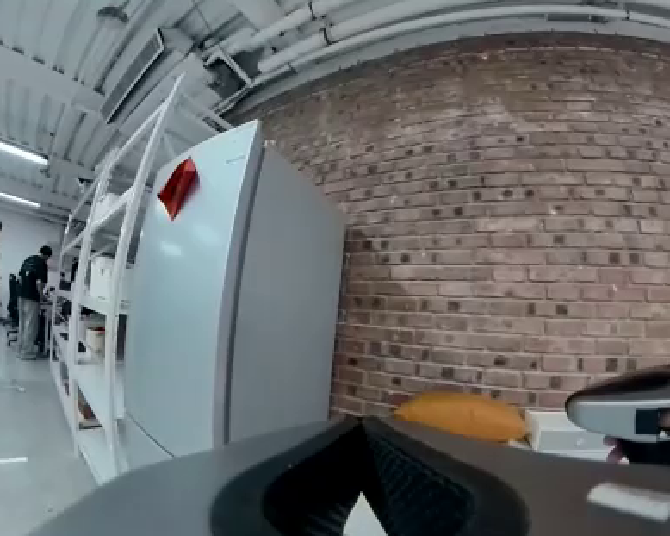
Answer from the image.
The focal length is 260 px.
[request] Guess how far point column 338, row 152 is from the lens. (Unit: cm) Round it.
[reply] ~125 centimeters
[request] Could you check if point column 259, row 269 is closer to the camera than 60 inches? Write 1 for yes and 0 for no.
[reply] 1
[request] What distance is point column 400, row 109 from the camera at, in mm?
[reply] ~1134 millimeters
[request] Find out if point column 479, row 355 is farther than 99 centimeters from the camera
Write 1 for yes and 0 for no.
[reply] 0
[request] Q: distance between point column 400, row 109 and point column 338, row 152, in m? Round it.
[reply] ~0.36 meters
